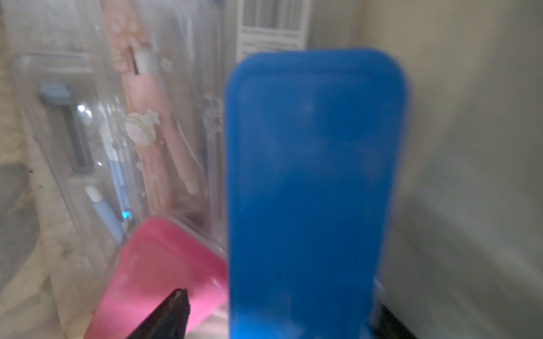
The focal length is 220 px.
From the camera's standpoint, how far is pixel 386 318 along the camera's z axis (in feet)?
0.237

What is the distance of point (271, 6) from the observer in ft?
0.240

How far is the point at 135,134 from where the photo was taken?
0.104 meters

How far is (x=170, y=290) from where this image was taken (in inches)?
4.13

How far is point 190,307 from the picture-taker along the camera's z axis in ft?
0.339

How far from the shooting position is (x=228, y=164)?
65mm

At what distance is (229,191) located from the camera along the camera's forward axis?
66 mm
